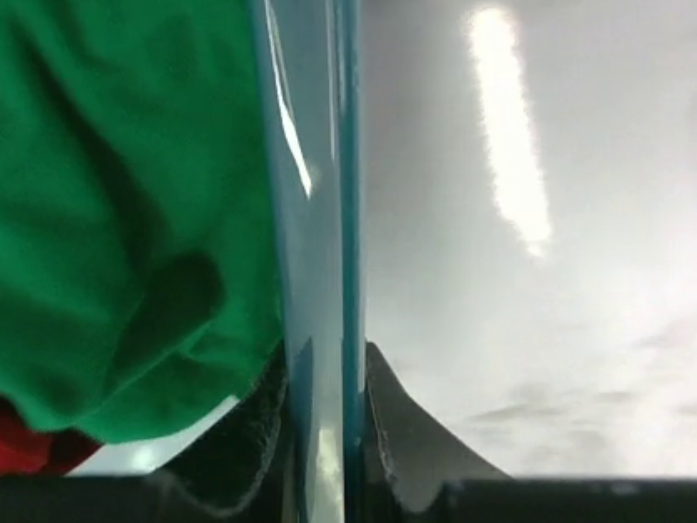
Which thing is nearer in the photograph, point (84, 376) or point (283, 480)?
point (283, 480)

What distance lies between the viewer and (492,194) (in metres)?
0.192

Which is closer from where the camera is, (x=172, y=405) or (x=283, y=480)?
(x=283, y=480)

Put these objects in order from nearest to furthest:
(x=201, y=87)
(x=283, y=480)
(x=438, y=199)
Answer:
(x=283, y=480), (x=201, y=87), (x=438, y=199)

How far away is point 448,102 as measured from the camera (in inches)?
7.10

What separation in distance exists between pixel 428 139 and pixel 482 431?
0.110 meters

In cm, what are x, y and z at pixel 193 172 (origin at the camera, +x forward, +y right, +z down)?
(17.7, -4.2, -2.4)

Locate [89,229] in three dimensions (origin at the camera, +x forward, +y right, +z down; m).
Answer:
(0.173, -0.069, -0.008)

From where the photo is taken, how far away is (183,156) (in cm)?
17.5

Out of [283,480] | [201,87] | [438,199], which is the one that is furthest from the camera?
[438,199]

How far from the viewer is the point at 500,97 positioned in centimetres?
17.9

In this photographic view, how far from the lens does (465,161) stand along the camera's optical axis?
0.616ft

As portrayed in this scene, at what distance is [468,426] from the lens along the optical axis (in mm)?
234

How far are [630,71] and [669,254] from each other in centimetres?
5.9

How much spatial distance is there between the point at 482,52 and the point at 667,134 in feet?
0.188

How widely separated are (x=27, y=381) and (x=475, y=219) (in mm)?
134

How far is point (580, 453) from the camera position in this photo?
0.779 ft

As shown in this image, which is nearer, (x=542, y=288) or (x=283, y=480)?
(x=283, y=480)

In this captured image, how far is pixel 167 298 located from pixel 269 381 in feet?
0.262

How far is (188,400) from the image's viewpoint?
20.5 cm

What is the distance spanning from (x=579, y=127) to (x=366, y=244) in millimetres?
69

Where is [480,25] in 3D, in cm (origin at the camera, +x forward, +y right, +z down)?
(17.1, 3.4, -6.1)

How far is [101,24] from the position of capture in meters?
0.156
